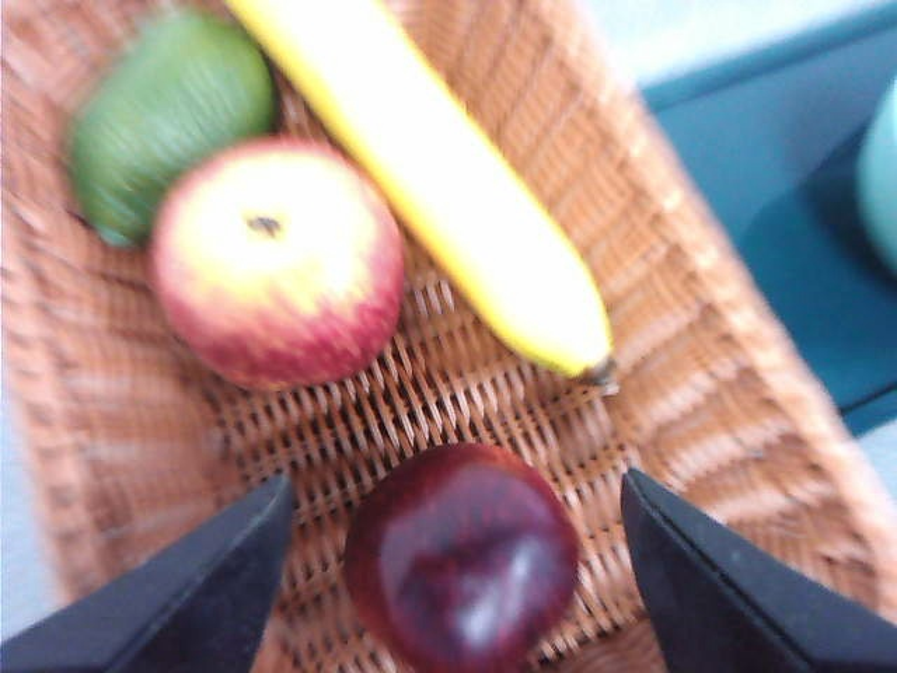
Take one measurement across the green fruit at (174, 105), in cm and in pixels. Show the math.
Actual size ≈ 7.5 cm
Endpoints: (73, 192), (250, 40)
Apparent size = √((250 - 73)² + (192 - 40)²) = 233 px
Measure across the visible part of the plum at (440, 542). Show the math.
Actual size ≈ 5.6 cm
Endpoints: (375, 489), (549, 631)
Apparent size = √((549 - 375)² + (631 - 489)²) = 225 px
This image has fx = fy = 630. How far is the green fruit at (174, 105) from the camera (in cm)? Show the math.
Depth = focal length · actual size / apparent size = 630 · 7.5 / 233 = 20.3 cm
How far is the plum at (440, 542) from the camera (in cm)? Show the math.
Depth = focal length · actual size / apparent size = 630 · 5.6 / 225 = 15.7 cm
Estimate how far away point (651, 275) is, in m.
0.199
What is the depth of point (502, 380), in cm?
22.8
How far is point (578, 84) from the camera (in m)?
0.207
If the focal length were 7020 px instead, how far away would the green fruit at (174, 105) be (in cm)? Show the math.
Depth = focal length · actual size / apparent size = 7020 · 7.5 / 233 = 226.0 cm
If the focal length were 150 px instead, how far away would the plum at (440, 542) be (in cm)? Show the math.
Depth = focal length · actual size / apparent size = 150 · 5.6 / 225 = 3.7 cm
